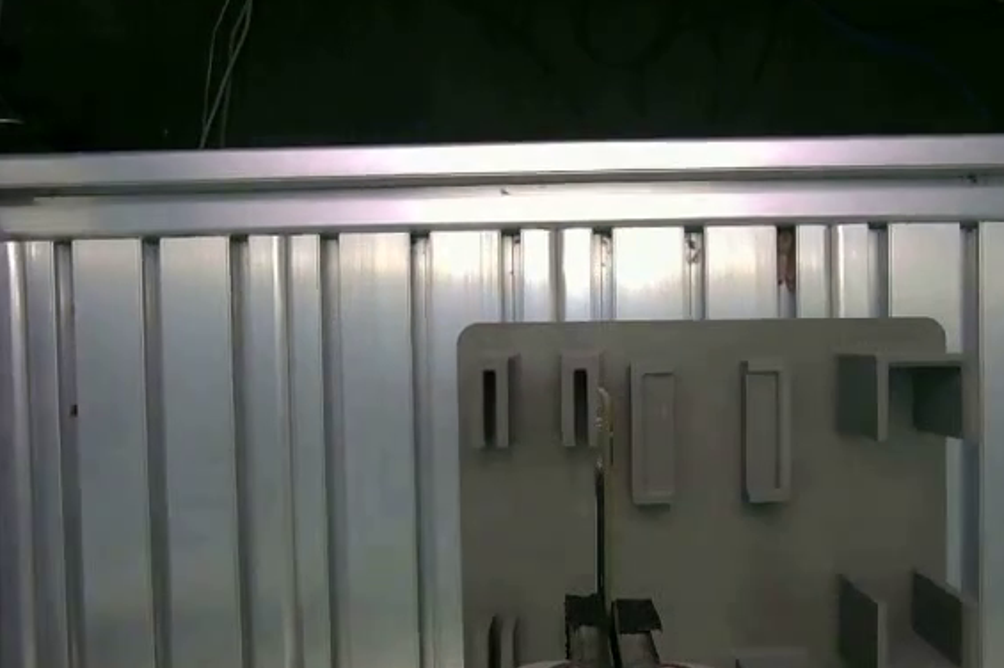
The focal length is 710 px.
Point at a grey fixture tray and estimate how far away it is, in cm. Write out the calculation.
Pixel: (775, 493)
Endpoints: (462, 519), (944, 519)
Span in the image = 944 - 462 = 482 px
True span ≈ 20.5 cm
Depth = focal length · true span / span in the image = 710 · 20.5 / 482 = 30.2 cm
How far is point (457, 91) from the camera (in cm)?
112.5
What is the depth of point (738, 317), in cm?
30.3
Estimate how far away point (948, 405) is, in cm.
27.0
